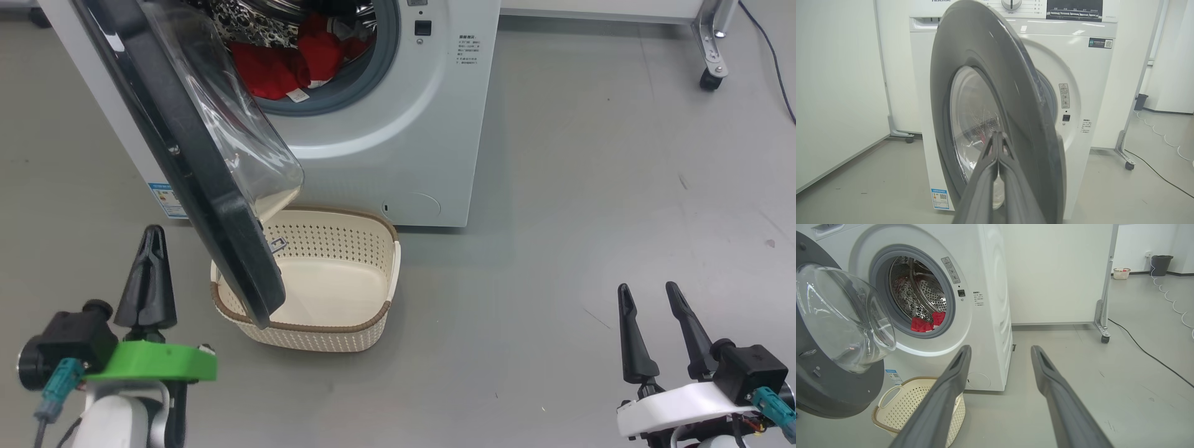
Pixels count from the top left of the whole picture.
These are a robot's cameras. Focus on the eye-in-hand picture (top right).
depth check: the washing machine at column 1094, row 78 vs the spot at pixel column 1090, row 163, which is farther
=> the spot at pixel column 1090, row 163
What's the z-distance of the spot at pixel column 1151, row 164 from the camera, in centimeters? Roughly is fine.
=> roughly 104 centimeters
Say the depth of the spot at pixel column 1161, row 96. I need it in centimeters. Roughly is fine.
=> roughly 221 centimeters
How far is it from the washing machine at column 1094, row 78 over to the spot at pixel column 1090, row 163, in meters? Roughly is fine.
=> roughly 0.88 meters
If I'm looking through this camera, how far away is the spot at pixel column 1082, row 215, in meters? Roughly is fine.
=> roughly 0.68 meters
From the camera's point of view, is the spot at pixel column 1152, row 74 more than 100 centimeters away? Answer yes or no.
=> yes
